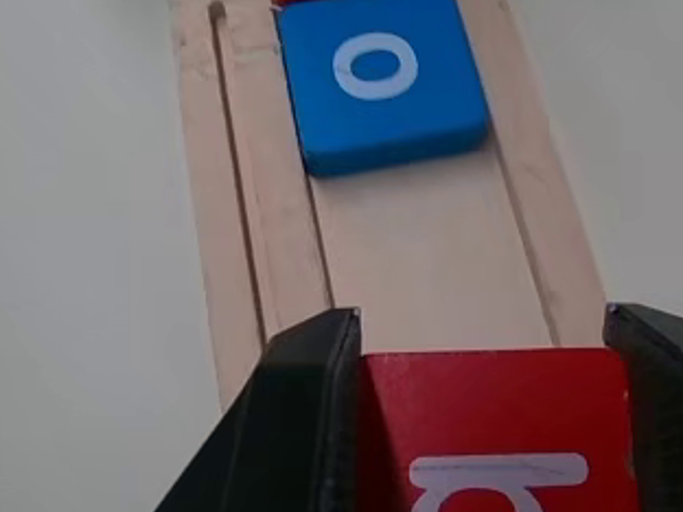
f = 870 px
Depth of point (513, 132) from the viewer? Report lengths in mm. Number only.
136
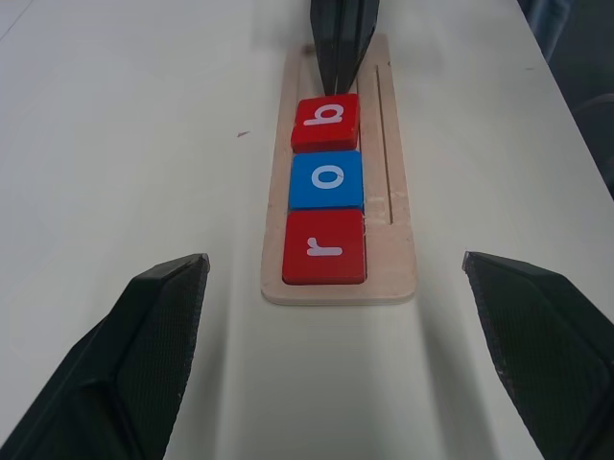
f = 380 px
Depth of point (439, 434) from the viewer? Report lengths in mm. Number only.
111
